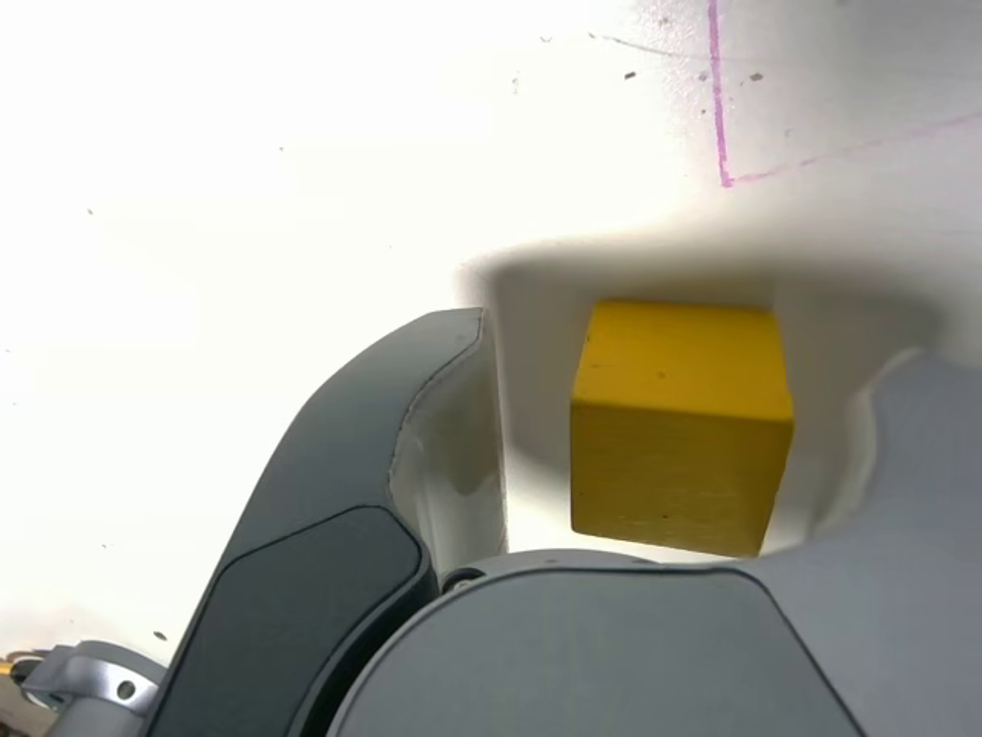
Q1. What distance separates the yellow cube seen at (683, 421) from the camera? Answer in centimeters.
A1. It's 11 centimeters away.

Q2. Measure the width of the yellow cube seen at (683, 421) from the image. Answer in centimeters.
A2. roughly 4 centimeters

